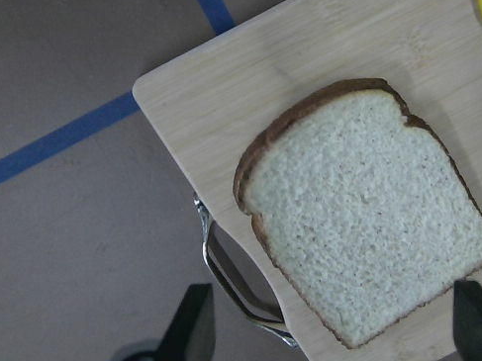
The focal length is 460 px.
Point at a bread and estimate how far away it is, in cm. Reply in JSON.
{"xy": [355, 195], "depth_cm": 22.3}
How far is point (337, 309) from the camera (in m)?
0.246
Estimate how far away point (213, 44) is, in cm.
20.1
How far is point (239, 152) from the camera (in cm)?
21.8
